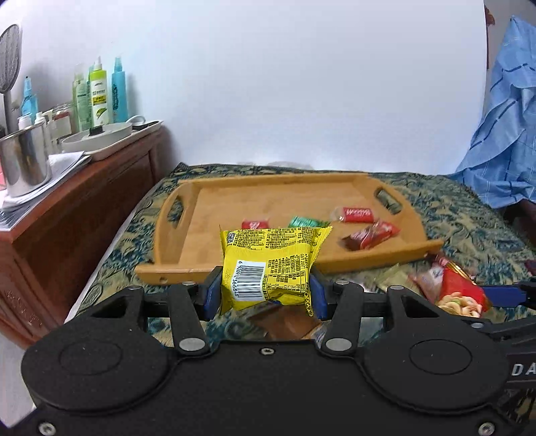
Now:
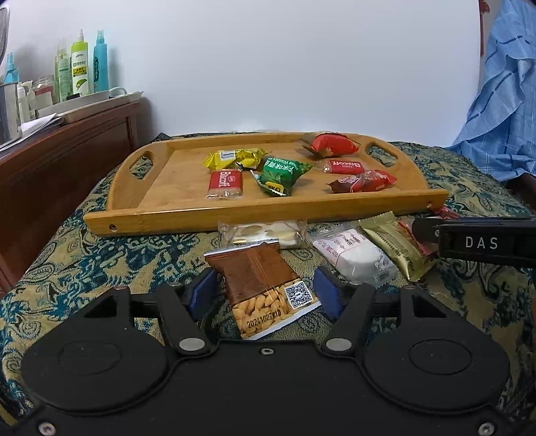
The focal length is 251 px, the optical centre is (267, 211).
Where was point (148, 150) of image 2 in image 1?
[179, 194]
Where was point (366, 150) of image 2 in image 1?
[374, 194]
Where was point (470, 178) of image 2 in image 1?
[468, 213]
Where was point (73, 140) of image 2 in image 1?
[104, 180]
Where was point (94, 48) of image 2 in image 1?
[112, 76]
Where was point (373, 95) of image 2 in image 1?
[382, 127]
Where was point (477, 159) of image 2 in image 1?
[479, 186]
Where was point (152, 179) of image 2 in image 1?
[186, 225]
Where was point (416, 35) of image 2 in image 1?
[425, 66]
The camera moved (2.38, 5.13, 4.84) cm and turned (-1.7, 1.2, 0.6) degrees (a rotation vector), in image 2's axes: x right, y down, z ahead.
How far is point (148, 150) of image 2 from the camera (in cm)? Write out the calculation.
Same point in image 1: (179, 194)
Lens distortion: too large to triangulate
Depth ≈ 32.7 cm
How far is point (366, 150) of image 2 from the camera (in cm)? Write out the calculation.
Same point in image 1: (374, 194)
Lens distortion: too large to triangulate
Depth ≈ 36.6 cm
